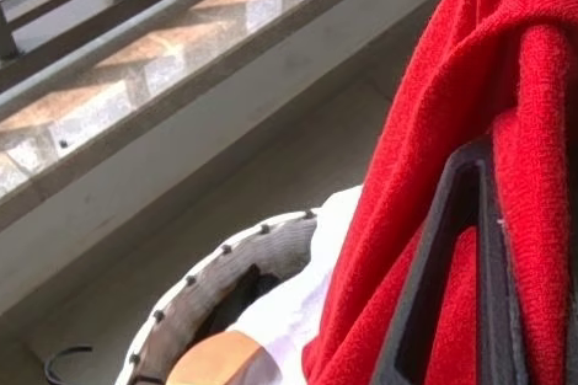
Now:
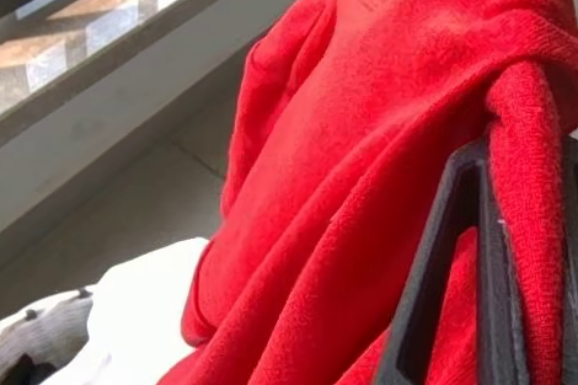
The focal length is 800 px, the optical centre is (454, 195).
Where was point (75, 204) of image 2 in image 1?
[279, 133]
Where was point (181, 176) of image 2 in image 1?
[372, 113]
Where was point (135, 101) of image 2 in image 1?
[340, 40]
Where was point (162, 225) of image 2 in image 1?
[355, 159]
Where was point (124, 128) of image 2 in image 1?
[327, 65]
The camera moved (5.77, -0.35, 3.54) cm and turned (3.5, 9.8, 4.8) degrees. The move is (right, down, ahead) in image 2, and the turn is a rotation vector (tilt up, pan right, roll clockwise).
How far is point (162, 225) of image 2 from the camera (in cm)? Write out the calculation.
Match in image 1: (355, 159)
Lens distortion: small
With the camera's turn undone = (355, 159) rotated by (-3.5, -9.8, -4.8) degrees = (211, 222)
Shift in x = 211 − 162 = 49 px
Pixels from centre = 211 − 454 = -243 px
Depth = (focal length × move right − pixels from centre × move ahead) / shift = (800 × 5.77 − (-243) × 3.54) / 49 = (4616 − (-860.22)) / 49 = 5476.22 / 49 = 111.8 cm
